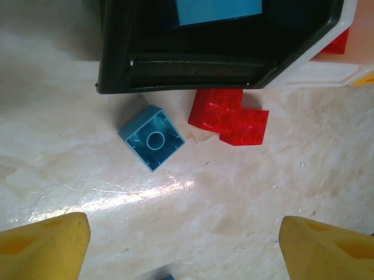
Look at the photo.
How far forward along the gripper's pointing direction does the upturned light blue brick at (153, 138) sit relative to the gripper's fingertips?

About 7.3 cm.

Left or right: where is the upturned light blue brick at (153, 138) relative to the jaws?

Left for the upturned light blue brick at (153, 138).

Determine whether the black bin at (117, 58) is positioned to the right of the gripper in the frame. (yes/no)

No.

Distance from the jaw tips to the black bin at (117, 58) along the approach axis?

4.3 cm from the fingertips.

